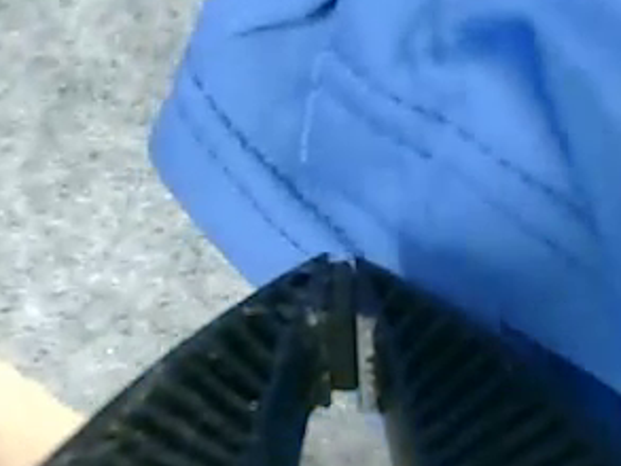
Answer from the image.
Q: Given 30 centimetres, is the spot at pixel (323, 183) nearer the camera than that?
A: yes
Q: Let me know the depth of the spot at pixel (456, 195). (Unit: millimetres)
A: 129 millimetres
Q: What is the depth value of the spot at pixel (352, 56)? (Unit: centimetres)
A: 12.3 centimetres
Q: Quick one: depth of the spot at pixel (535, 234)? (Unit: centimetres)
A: 13.1 centimetres
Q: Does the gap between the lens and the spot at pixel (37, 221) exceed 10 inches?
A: no
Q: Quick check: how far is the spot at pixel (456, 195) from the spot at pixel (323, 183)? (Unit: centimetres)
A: 1.9 centimetres
